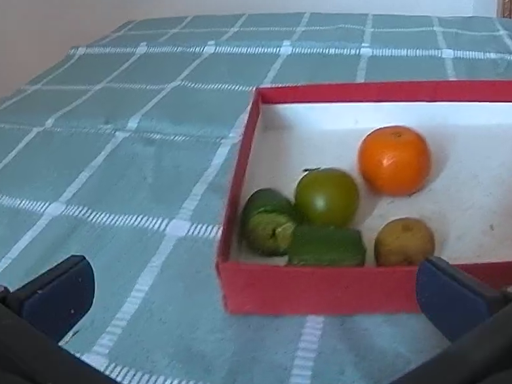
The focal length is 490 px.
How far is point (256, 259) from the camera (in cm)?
23.7
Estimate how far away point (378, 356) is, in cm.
18.7
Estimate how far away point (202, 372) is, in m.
0.187
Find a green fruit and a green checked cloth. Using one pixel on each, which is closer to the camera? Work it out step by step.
Green fruit: pixel (325, 194), depth ≈ 24.3 cm
Green checked cloth: pixel (110, 159), depth ≈ 35.1 cm
Depths: 24.3 < 35.1
Closer: green fruit
